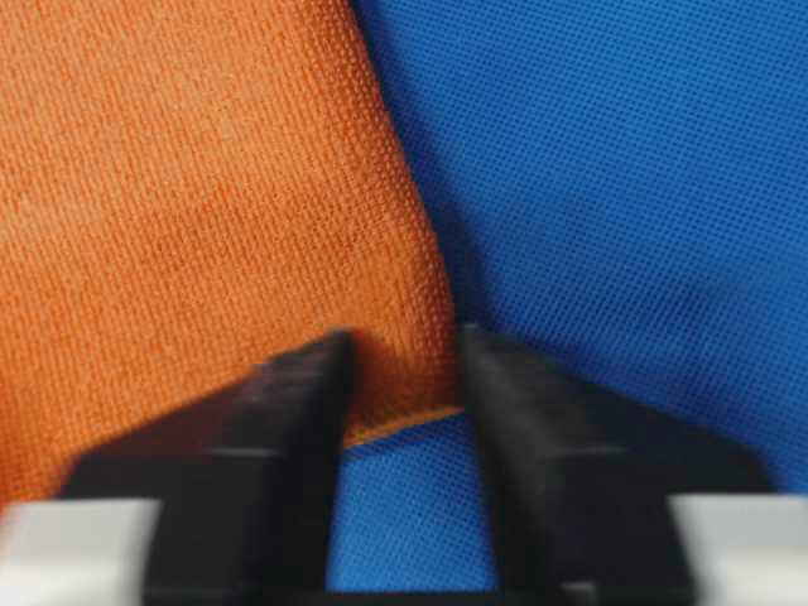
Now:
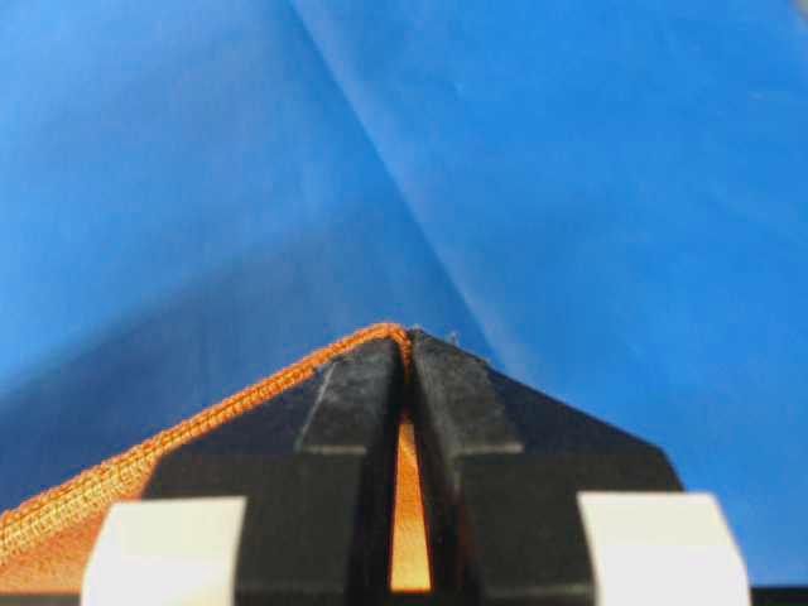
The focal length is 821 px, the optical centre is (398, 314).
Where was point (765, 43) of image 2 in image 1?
out of view
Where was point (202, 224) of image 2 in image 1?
out of view
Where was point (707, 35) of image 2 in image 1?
out of view
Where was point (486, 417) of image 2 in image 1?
on the gripper
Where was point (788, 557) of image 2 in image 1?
out of view
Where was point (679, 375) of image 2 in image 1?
out of view
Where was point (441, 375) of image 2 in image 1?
on the gripper
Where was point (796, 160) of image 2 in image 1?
out of view
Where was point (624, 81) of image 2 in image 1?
out of view
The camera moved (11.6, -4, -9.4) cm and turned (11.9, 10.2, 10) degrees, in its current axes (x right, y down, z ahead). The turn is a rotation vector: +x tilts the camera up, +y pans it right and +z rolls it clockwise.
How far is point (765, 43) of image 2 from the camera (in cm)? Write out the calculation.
In image 1: out of view, so can't triangulate
Depth ≈ 30.9 cm
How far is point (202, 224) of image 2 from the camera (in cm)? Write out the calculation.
In image 1: out of view, so can't triangulate
Depth ≈ 28.9 cm
